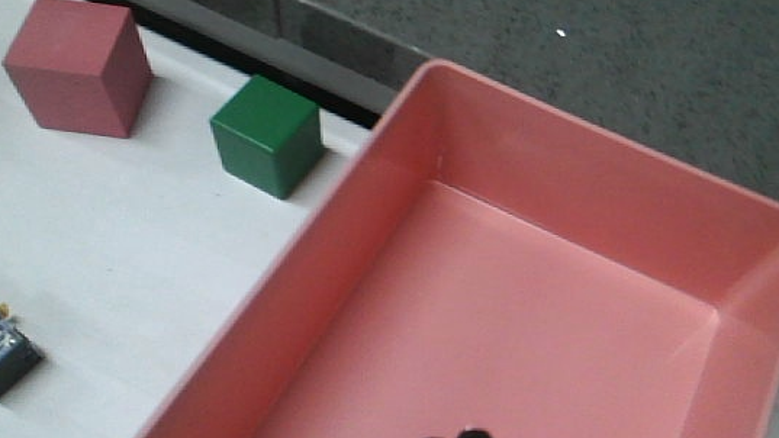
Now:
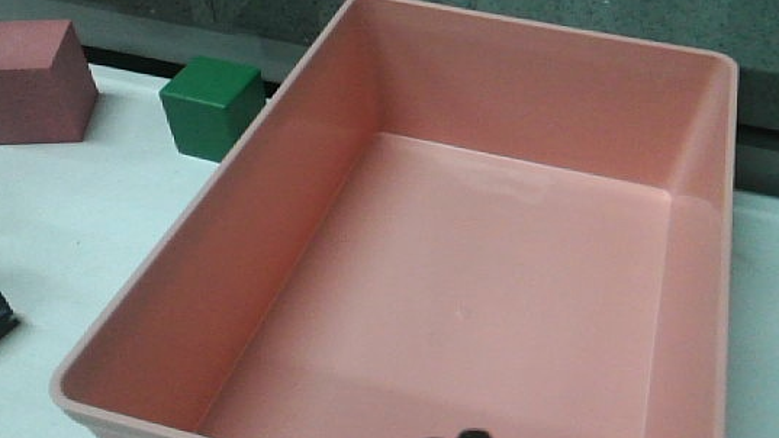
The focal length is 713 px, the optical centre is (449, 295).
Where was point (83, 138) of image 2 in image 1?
[129, 134]
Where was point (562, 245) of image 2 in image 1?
[593, 362]
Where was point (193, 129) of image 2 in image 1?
[240, 158]
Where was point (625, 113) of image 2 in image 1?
[693, 238]
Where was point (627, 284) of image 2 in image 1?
[649, 423]
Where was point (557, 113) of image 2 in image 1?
[621, 218]
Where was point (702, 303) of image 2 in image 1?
out of view
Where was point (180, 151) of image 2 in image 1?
[225, 170]
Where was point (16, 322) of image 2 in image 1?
[39, 359]
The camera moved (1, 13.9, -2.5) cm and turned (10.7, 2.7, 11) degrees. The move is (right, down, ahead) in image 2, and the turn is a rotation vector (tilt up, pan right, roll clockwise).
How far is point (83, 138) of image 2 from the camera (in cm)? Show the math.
Same point in image 1: (129, 134)
Lens distortion: small
Corrected for the turn = (129, 134) rotated by (-10.7, -2.7, -11) degrees = (81, 334)
Shift in y = 334 - 138 = 196 px
Pixels from centre = 334 - 295 = 39 px
Depth = (focal length × move down - pixels from centre × move ahead) / shift = (713 × 13.9 - 39 × (-2.5)) / 196 = (9910.7 - (-97.5)) / 196 = 10008.2 / 196 = 51.1 cm
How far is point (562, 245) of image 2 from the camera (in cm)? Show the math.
Same point in image 1: (593, 362)
Lens distortion: small
Corrected for the turn = (593, 362) rotated by (-10.7, -2.7, -11) degrees = (586, 472)
Shift in y = 472 - 245 = 227 px
Pixels from centre = 472 - 295 = 177 px
Depth = (focal length × move down - pixels from centre × move ahead) / shift = (713 × 13.9 - 177 × (-2.5)) / 227 = (9910.7 - (-442.5)) / 227 = 10353.2 / 227 = 45.6 cm
